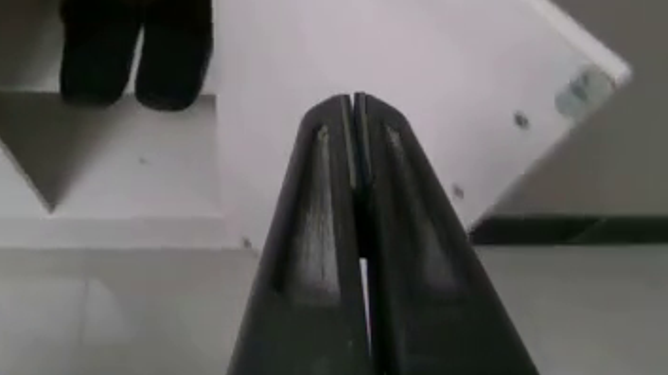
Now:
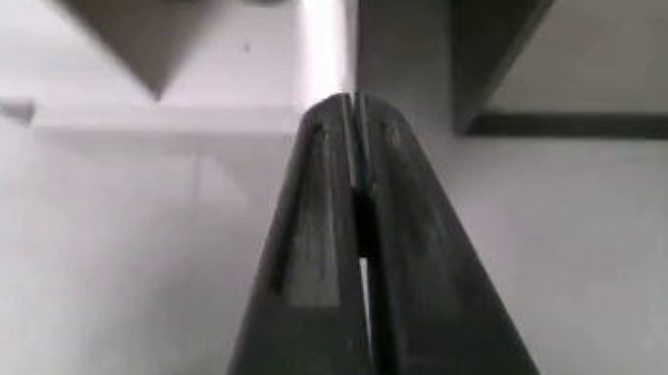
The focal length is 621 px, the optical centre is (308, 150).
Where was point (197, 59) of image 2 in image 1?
[93, 173]
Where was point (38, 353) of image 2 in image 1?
out of view
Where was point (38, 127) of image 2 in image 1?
out of view
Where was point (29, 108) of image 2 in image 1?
out of view
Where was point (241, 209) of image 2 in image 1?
[129, 326]
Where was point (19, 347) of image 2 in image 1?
out of view
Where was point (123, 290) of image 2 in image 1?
out of view
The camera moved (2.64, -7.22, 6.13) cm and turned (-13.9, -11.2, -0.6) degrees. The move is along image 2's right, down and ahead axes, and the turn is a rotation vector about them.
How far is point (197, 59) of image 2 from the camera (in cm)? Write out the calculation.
Match in image 1: (93, 173)
Lens distortion: small
With the camera's turn undone = (93, 173) rotated by (13.9, 11.2, 0.6) degrees = (220, 21)
Disparity in y = 21 - 59 = -38 px
Pixels from centre = 21 - 150 = -129 px
Depth = (focal length * move down - pixels from centre * move ahead) / disparity = (621 * (-7.22) - (-129) * 6.13) / (-38) = (-4483.62 - (-790.77)) / (-38) = -3692.85 / (-38) = 97.2 cm
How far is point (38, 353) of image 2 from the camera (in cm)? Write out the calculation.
Match in image 1: out of view, so can't triangulate
Estimated depth ≈ 103.1 cm
